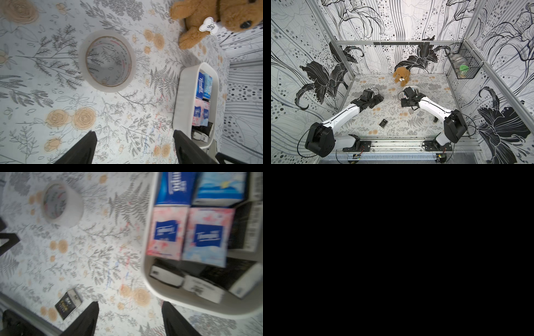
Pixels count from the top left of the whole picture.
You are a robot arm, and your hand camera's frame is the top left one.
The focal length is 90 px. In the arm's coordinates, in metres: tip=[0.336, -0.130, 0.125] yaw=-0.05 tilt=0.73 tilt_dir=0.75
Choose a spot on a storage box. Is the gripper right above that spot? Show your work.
Storage box: at (183, 88)
Where the gripper would land: (104, 110)
Offset right in the picture ~ 0.242 m
Offset up in the picture ~ 0.038 m
Picture right, in the arm's axes = (cos(yaw), sin(yaw)) = (cos(-0.05), sin(-0.05)) = (0.999, -0.050)
Picture up, in the arm's axes = (-sin(yaw), cos(yaw)) = (0.050, 0.999)
Move = offset right * picture right + offset up * picture up = 0.242 * (0.999, -0.050) + 0.038 * (0.050, 0.999) = (0.244, 0.026) m
Goal = tip + move = (0.336, -0.130) + (0.244, 0.026) = (0.580, -0.104) m
Length of the move = sqrt(0.244**2 + 0.026**2) = 0.245 m
Lined up (within 0.02 m)? 0.245 >= 0.02, so no
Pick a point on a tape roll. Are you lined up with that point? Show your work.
Tape roll: at (106, 61)
Where the gripper would land: (104, 110)
Offset right in the picture ~ 0.004 m
Offset up in the picture ~ 0.095 m
Picture right, in the arm's axes = (cos(yaw), sin(yaw)) = (cos(-0.05), sin(-0.05)) = (0.999, -0.050)
Picture up, in the arm's axes = (-sin(yaw), cos(yaw)) = (0.050, 0.999)
Move = offset right * picture right + offset up * picture up = 0.004 * (0.999, -0.050) + 0.095 * (0.050, 0.999) = (0.009, 0.095) m
Goal = tip + move = (0.336, -0.130) + (0.009, 0.095) = (0.345, -0.035) m
Length of the move = sqrt(0.009**2 + 0.095**2) = 0.095 m
Lined up (within 0.02 m)? 0.095 >= 0.02, so no
